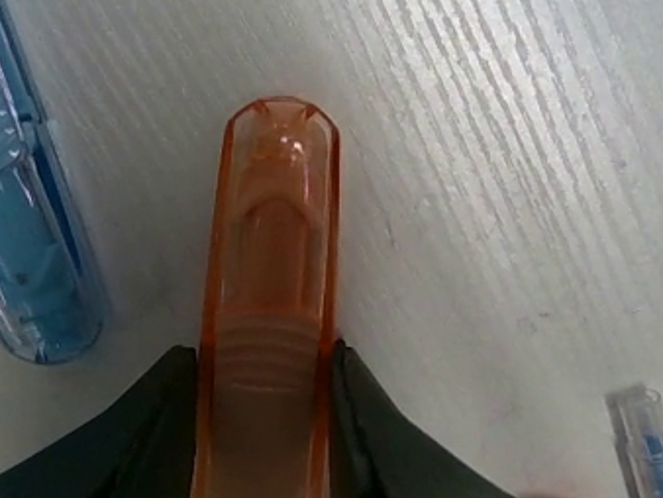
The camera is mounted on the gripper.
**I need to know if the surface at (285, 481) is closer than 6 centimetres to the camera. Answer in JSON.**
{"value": false}

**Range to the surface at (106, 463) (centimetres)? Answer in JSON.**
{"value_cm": 9}

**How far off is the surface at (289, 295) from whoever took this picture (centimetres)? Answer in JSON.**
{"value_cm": 13}

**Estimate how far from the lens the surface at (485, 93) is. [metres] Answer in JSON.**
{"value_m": 0.14}

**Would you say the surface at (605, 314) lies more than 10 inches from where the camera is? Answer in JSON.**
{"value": false}

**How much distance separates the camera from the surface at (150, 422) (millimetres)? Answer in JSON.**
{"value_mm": 101}

